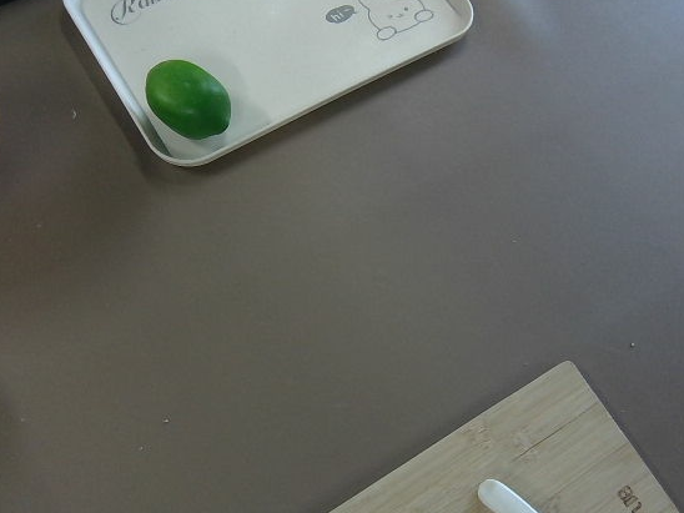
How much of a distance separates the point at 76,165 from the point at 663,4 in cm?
54.8

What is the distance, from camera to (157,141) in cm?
45.7

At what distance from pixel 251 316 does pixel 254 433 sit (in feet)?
0.263

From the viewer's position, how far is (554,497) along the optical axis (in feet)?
1.186

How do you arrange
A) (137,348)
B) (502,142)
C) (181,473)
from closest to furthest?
(181,473) < (137,348) < (502,142)

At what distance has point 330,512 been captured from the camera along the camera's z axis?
356 mm

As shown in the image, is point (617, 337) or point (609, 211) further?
point (609, 211)

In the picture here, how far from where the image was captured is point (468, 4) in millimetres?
528

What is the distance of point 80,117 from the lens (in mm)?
466

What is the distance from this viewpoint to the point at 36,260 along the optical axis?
417 millimetres

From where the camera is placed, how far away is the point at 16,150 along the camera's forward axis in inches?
17.75

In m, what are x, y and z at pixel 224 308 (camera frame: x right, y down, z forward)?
(-0.083, 0.037, 0.411)

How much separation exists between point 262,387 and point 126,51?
30.6cm

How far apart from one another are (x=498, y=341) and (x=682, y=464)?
14.5 centimetres

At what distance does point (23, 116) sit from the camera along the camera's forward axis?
0.463 m

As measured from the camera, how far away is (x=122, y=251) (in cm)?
42.3

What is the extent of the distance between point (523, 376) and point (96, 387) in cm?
29.0

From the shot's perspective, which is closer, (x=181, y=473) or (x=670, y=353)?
(x=181, y=473)

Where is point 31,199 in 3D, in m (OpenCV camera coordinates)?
(-0.230, -0.043, 0.436)

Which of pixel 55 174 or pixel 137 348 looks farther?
pixel 55 174

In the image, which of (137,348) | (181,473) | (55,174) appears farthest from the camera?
(55,174)

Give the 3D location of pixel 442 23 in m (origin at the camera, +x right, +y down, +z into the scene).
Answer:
(0.090, -0.209, 0.523)

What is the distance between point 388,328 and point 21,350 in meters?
0.249
